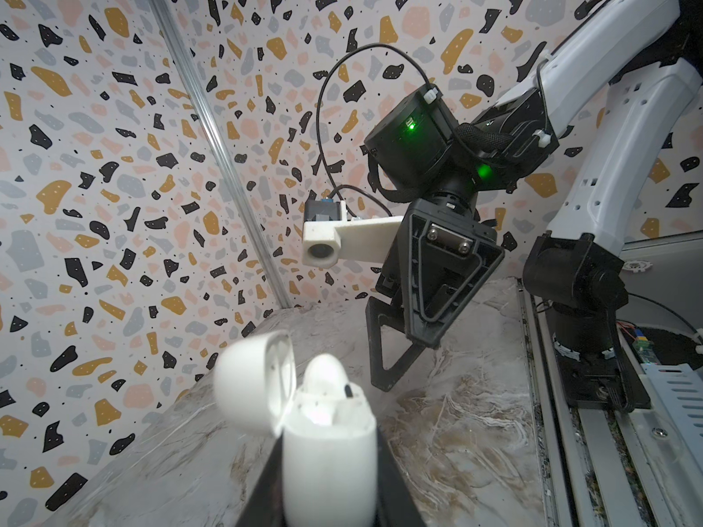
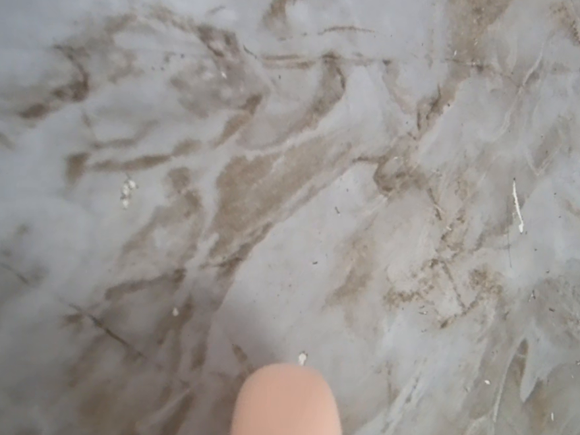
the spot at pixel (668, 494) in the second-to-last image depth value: 259 millimetres.
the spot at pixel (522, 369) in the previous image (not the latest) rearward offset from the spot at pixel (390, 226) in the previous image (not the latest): 187 millimetres.
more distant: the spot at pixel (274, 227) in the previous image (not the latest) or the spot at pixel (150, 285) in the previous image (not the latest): The spot at pixel (274, 227) in the previous image (not the latest).
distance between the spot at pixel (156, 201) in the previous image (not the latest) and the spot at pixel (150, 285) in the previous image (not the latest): 198 millimetres.
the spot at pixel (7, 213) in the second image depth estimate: 90 millimetres.
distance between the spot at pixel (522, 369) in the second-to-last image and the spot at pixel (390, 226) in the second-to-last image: 325 millimetres.
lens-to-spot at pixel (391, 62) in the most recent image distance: 156 millimetres.
